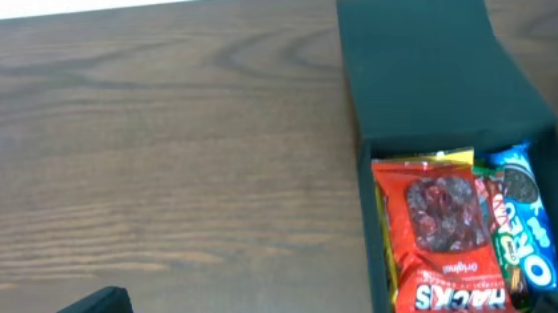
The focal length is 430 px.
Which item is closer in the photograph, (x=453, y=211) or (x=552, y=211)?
(x=453, y=211)

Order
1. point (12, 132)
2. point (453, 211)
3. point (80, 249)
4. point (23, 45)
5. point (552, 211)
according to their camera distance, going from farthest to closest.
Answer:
point (23, 45), point (12, 132), point (80, 249), point (552, 211), point (453, 211)

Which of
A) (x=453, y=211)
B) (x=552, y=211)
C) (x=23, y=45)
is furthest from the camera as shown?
(x=23, y=45)

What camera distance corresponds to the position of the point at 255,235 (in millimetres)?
478

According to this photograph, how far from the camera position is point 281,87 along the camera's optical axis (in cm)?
54.3

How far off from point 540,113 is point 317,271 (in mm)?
281

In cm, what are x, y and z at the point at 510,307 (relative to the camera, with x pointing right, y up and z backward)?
(20.5, -13.4, -36.0)

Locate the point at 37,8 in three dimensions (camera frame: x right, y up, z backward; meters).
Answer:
(-0.321, 0.199, -0.619)

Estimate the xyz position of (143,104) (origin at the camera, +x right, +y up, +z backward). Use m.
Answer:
(-0.164, 0.064, -0.552)

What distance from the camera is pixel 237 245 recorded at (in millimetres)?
476

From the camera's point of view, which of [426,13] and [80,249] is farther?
[426,13]

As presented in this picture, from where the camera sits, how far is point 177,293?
465mm

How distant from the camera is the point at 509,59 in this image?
1.581 ft

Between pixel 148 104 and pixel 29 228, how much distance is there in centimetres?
18.8

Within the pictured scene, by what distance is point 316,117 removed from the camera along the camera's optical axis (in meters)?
0.52

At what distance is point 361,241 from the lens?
463mm

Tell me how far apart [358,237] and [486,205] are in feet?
0.45

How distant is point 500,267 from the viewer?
0.39 m

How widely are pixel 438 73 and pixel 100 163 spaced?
40.4cm

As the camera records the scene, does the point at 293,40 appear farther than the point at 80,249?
Yes

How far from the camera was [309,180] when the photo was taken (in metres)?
0.49

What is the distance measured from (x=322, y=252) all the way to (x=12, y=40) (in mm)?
493

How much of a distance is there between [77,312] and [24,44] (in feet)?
2.05
